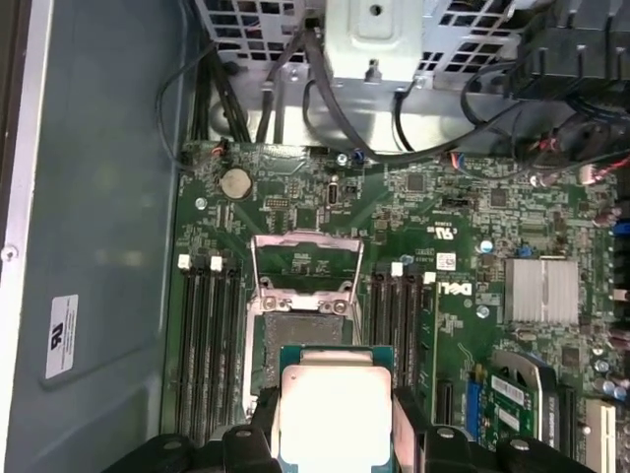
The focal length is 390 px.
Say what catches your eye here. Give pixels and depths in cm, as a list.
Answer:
- cpu (333, 412): 14.8 cm
- open socket (302, 331): 25.8 cm

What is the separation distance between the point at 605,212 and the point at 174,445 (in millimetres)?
296

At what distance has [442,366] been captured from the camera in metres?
0.261

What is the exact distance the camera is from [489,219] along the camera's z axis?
268 millimetres

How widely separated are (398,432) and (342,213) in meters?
0.157

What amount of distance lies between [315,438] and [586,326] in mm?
219

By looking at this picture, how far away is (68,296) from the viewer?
15.3 centimetres

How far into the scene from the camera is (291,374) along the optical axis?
149mm

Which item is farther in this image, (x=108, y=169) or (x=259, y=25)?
(x=259, y=25)

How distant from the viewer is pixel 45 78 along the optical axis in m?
0.118

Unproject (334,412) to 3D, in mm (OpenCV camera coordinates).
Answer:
(8, 65, 148)

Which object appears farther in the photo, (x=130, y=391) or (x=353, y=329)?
(x=353, y=329)

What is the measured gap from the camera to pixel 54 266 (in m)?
0.144

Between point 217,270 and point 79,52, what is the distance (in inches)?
5.49

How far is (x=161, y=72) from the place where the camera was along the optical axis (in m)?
0.235

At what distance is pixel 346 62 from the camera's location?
19.0 centimetres

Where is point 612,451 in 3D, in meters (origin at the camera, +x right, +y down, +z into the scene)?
(0.191, 0.134, 0.247)

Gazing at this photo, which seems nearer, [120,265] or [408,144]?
[120,265]
